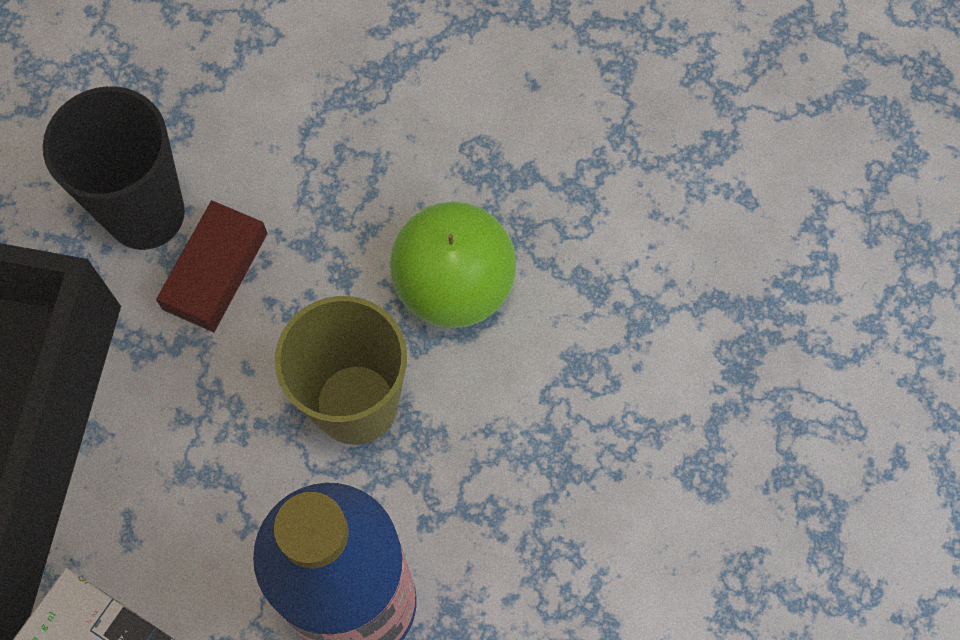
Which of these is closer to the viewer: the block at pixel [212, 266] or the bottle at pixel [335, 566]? the bottle
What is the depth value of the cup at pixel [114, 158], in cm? around 86.9cm
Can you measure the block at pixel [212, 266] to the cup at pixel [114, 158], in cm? around 8.6cm
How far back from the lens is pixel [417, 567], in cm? around 82.1cm
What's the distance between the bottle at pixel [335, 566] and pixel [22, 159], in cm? around 39.8cm
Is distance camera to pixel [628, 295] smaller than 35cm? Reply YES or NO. NO
